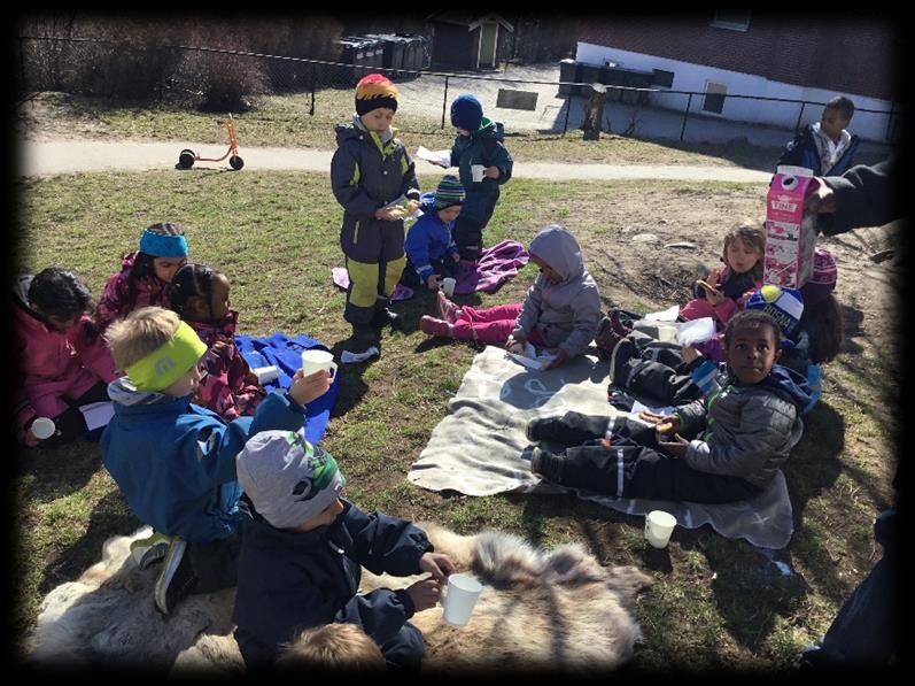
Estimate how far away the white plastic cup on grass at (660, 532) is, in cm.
393.4
